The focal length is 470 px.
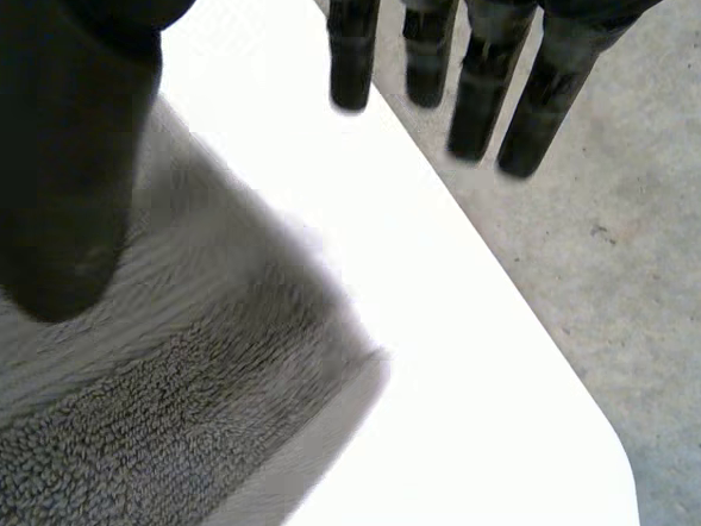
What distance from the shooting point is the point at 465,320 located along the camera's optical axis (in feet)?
1.270

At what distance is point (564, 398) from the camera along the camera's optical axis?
18.42 inches

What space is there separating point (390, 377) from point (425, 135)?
1.165 ft

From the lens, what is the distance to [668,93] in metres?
0.439

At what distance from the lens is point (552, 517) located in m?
0.330

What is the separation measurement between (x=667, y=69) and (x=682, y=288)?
0.212 meters

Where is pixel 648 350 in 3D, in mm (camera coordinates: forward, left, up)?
(504, -316, -93)

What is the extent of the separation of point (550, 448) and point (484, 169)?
0.294 meters

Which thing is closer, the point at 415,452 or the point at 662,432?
the point at 415,452

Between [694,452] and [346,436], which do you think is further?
[694,452]

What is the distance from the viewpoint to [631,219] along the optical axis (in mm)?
479

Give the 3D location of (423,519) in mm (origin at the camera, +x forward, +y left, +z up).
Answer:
(230, -36, -126)

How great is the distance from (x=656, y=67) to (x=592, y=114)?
6.3cm

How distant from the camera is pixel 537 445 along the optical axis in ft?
1.209

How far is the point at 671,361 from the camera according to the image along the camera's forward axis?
0.497m

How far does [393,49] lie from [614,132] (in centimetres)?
25.2

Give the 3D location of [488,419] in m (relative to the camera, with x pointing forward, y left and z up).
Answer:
(0.329, -0.096, -0.109)

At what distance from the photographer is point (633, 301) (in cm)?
49.8

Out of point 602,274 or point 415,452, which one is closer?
point 415,452

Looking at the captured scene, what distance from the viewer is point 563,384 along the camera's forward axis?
0.486 meters

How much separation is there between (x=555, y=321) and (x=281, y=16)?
44.0cm
